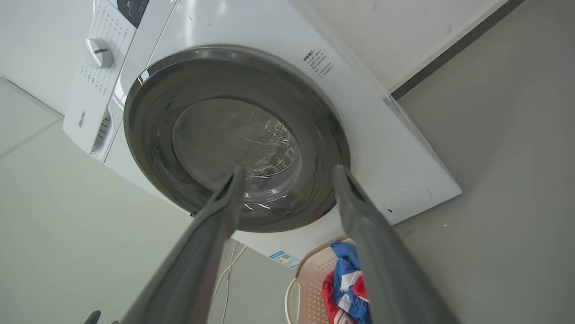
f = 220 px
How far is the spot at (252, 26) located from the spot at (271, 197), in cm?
roughly 39.7 cm
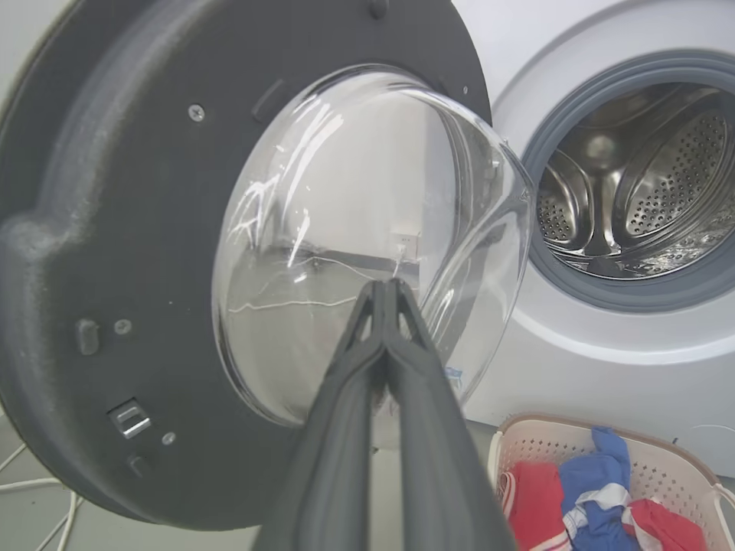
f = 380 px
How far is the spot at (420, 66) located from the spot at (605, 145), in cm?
roughly 67.5 cm
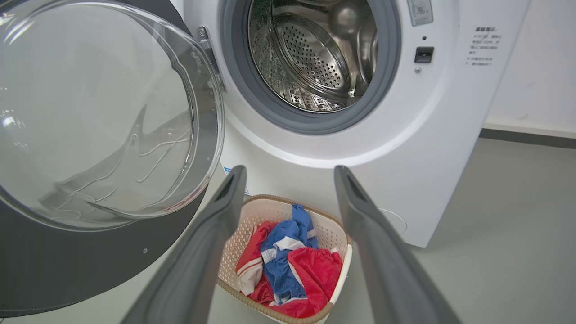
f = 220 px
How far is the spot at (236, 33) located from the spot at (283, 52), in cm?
roughly 38.6 cm
